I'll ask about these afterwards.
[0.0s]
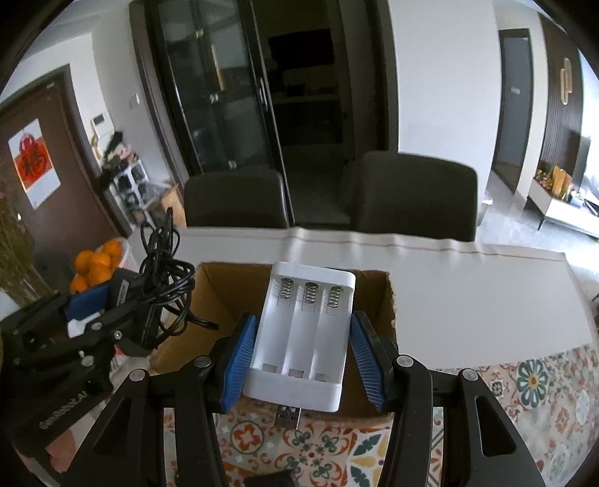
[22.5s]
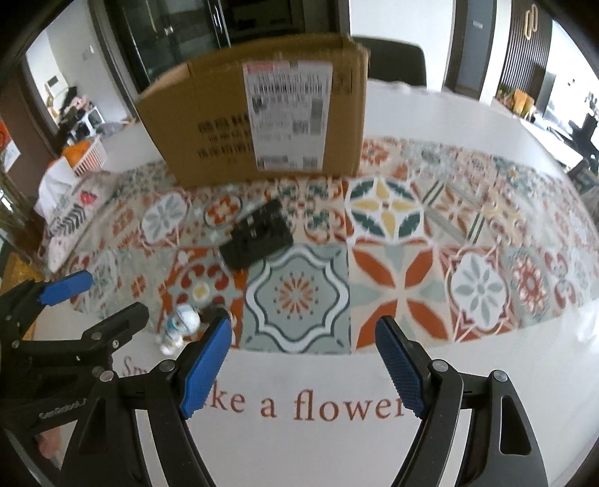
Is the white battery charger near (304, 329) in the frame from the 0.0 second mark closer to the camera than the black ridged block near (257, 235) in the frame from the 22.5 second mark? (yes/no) yes
